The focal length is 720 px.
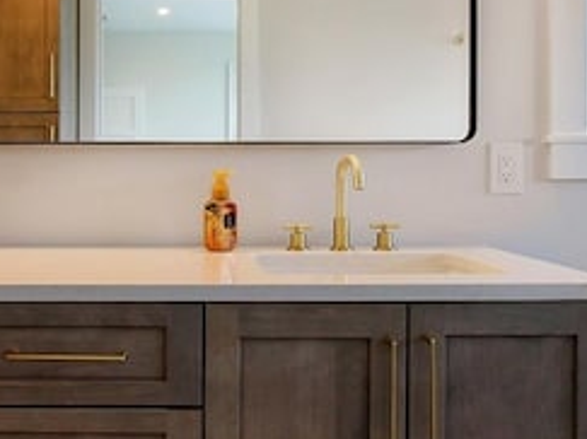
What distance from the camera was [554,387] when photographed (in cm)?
132

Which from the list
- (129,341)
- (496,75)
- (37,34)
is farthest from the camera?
(496,75)

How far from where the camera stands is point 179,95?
64.0 inches

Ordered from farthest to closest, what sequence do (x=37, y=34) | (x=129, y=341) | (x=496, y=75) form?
(x=496, y=75) → (x=37, y=34) → (x=129, y=341)

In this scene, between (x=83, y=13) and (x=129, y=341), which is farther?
(x=83, y=13)

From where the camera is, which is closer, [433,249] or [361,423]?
[361,423]

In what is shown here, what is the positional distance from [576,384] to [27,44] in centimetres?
125

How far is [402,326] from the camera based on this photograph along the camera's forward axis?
1247mm

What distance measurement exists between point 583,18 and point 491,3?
0.68 ft

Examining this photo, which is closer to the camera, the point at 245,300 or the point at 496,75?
the point at 245,300

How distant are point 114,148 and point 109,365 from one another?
2.15 feet

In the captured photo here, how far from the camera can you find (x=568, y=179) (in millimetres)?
1853

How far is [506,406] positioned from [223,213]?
656mm

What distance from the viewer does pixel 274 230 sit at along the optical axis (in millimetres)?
1737

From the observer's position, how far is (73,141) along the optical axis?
1.59m

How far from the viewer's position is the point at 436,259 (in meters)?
1.68

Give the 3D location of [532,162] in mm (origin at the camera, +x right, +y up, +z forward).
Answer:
(535, 140, 1850)

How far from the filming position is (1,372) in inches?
43.7

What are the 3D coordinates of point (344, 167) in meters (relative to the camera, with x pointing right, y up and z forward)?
(0.10, 0.12, 1.64)

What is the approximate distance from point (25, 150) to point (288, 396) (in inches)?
33.5

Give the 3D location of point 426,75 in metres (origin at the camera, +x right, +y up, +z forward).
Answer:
(0.29, 0.33, 1.75)

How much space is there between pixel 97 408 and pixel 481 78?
3.88 ft

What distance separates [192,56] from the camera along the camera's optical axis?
5.33ft
